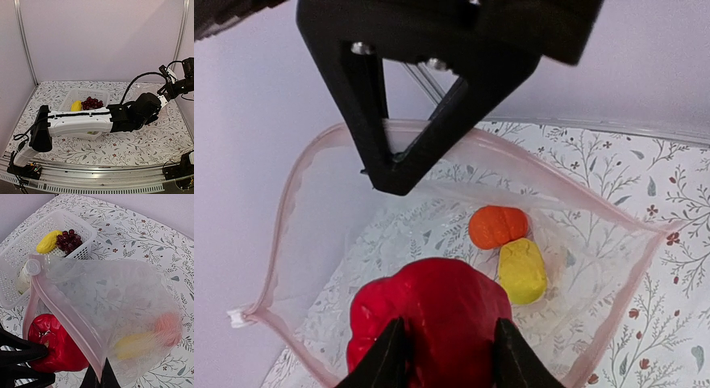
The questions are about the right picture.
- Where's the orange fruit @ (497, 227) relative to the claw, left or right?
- Right
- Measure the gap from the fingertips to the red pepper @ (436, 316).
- 0.016 m
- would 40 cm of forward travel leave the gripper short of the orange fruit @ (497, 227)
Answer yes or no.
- No
